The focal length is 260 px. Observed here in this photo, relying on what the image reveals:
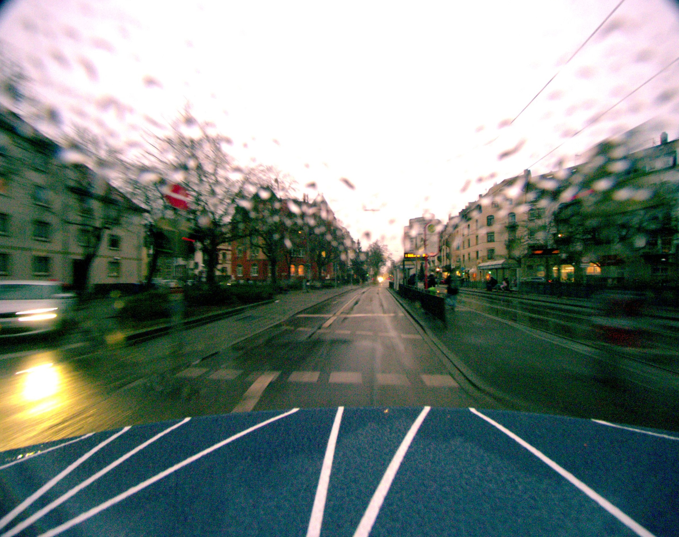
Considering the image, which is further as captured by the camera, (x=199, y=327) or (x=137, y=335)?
(x=199, y=327)

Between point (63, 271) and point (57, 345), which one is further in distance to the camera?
point (63, 271)

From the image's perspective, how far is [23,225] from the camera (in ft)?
68.6

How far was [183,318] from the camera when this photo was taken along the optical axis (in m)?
9.91

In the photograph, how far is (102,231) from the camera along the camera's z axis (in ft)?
76.9

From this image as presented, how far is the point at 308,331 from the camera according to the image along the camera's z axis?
8563 mm

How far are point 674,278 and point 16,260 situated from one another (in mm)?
70048

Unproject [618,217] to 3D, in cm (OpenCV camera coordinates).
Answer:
(343, -62, 314)

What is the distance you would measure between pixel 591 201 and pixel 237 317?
11.4m

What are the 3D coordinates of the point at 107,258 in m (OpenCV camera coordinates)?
(-25.39, -0.99, 28.23)

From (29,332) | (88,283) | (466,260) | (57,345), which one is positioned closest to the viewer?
(29,332)

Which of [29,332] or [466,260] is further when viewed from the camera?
[466,260]

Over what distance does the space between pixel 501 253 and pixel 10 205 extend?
6532cm

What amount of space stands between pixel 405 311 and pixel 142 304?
12.2m

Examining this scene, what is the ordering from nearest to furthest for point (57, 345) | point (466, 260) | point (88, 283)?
1. point (57, 345)
2. point (88, 283)
3. point (466, 260)

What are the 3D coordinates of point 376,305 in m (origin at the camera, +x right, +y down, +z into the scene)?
(2.42, 2.43, 16.59)

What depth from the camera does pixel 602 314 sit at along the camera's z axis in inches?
127

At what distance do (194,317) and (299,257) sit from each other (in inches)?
1751

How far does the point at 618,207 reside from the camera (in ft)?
10.3

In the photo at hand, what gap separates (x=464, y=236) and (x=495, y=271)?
45.1m

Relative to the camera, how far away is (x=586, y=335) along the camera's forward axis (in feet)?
9.49

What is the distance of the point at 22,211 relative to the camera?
20.9 meters

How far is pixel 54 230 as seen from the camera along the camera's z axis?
23247mm
